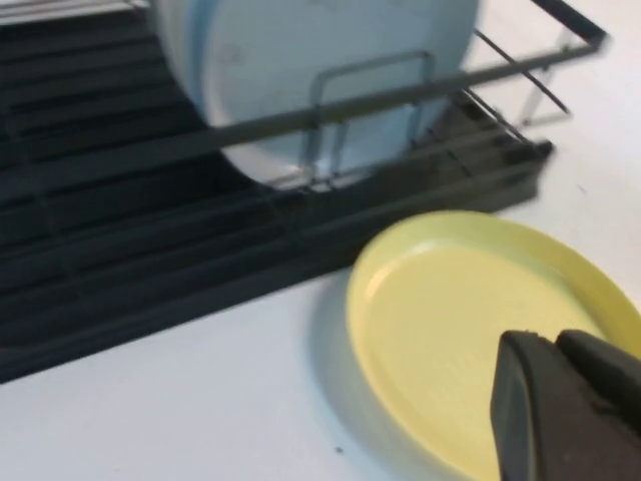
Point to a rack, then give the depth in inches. [121, 291], 14.0in
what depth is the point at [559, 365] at Around 3.9in.
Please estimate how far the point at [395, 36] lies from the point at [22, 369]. Around 11.3in.
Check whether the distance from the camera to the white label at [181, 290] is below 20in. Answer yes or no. Not in the image.
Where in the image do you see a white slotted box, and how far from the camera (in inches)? White slotted box not visible.
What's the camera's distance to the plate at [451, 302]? Around 14.9in.
